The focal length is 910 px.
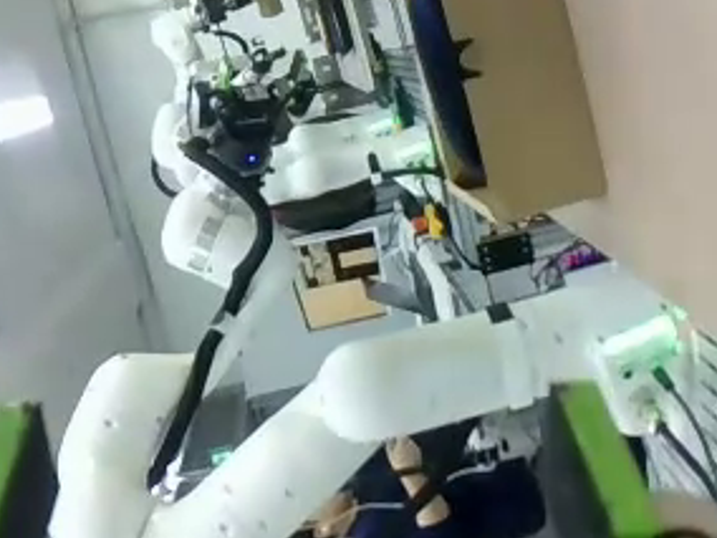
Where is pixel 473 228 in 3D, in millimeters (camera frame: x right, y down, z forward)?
(319, -109, 2507)

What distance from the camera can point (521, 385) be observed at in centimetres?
94.1

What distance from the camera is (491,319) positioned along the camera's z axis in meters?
0.962

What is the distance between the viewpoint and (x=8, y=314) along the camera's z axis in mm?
3935

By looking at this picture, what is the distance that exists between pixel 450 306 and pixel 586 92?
2.097 meters

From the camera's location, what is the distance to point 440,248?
8.731ft

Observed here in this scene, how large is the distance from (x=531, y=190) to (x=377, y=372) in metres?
0.326

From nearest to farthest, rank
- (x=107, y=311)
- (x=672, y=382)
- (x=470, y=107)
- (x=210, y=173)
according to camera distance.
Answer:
1. (x=470, y=107)
2. (x=672, y=382)
3. (x=210, y=173)
4. (x=107, y=311)

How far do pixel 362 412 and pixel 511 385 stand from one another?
165mm

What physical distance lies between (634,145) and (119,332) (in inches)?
207.39

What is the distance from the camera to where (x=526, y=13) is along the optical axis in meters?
0.607

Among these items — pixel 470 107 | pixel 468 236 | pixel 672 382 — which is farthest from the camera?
pixel 468 236

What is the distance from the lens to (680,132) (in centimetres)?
47.8

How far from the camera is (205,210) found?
113.3 cm

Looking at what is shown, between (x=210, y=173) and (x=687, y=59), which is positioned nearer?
(x=687, y=59)

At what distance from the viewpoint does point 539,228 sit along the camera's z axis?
2.590m

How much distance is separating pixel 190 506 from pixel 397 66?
199.8 centimetres

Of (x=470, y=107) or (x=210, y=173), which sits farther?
(x=210, y=173)

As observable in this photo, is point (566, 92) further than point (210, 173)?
No

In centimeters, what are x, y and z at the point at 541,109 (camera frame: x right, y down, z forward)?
(13.0, -10.9, 62.3)

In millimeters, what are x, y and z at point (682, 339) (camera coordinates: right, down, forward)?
(332, 77, 892)

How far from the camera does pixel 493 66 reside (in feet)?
2.014

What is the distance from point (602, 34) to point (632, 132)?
66mm
